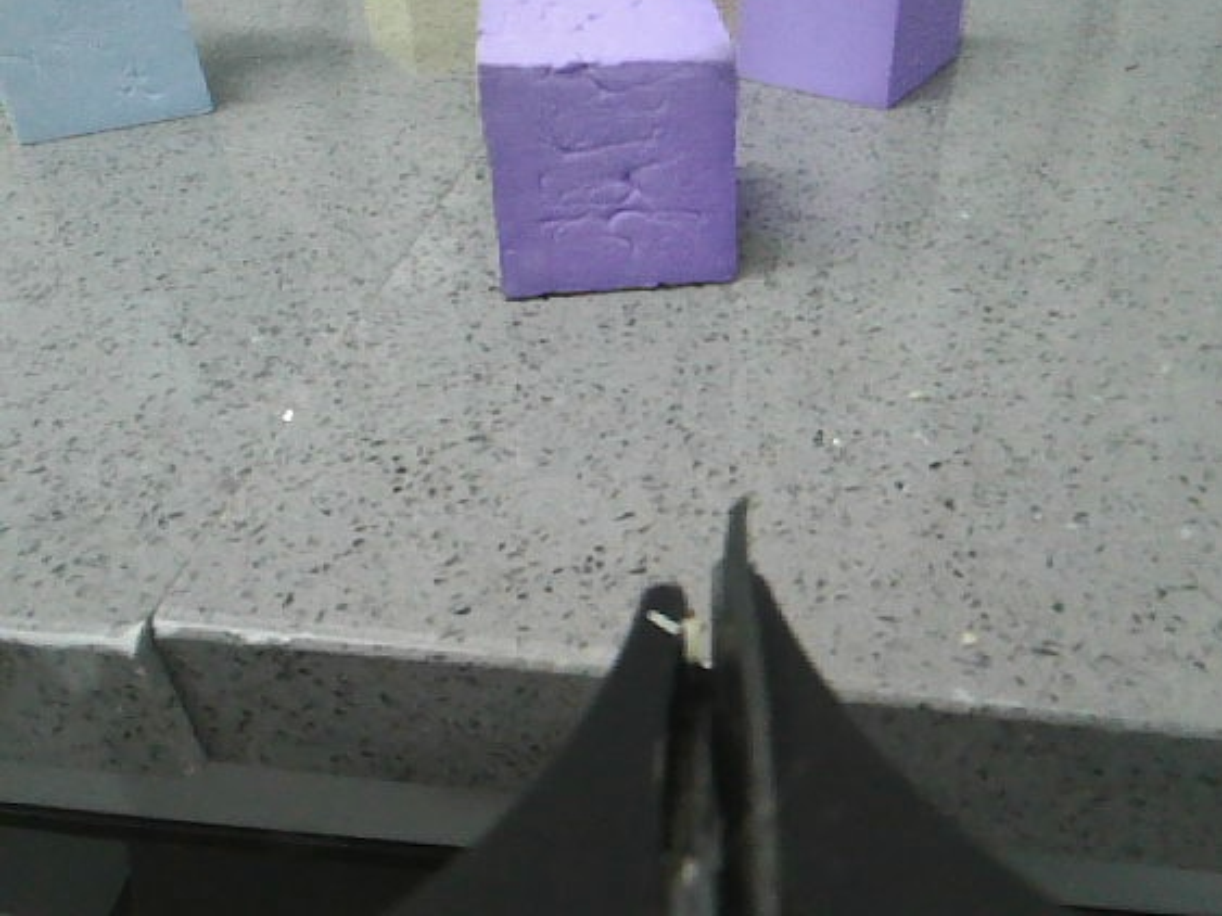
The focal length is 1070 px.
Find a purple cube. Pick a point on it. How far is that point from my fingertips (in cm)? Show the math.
Where the fingertips would meet: at (715, 663), depth ≈ 11.7 cm
Purple cube: at (604, 79), depth ≈ 23.7 cm
Ahead = object depth − fingertip depth = 23.7 − 11.7 = 12.0 cm
Right of the fingertips ≈ -2.1 cm
Down from the fingertips ≈ -9.6 cm
Total distance = √(ahead² + right² + down²) = √(12.0² + (-2.1)² + (-9.6)²) = 15.5 cm
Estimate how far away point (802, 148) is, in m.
0.337
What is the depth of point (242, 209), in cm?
30.7
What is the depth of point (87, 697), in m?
0.188
